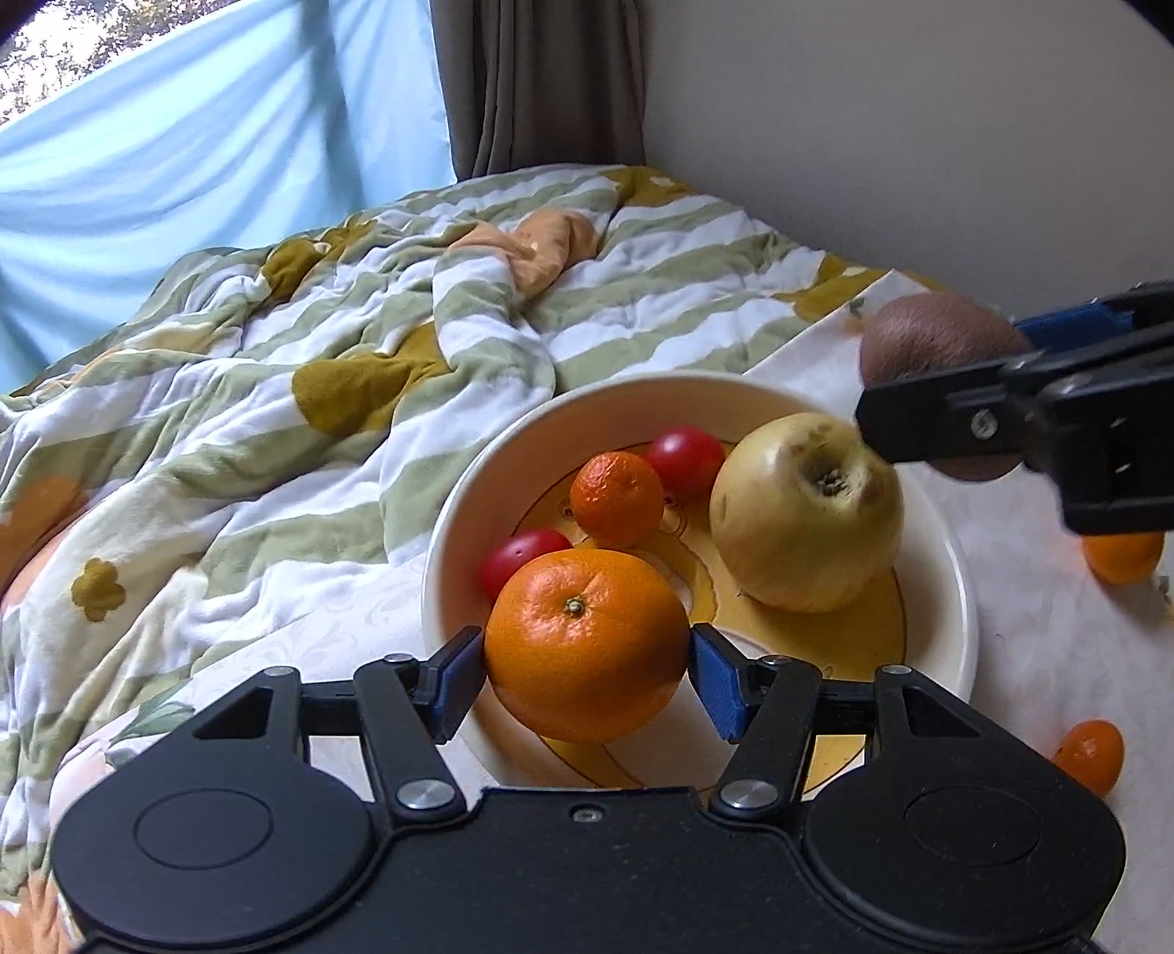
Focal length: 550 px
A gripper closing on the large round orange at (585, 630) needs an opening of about 2.0 in.
